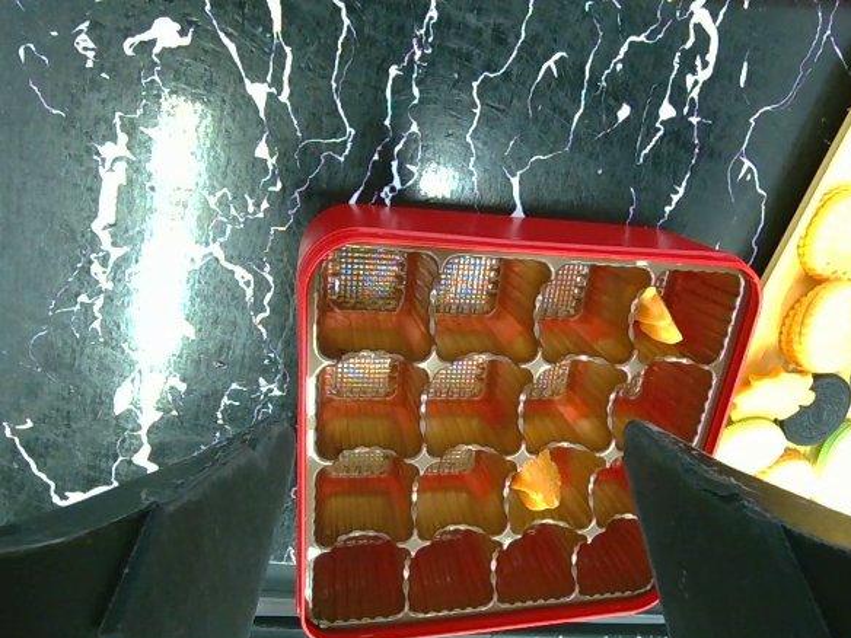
- the black cookie @ (810, 426) horizontal side vs hand: Right.
- fingertip plane to the black cookie @ (810, 426): 99mm.
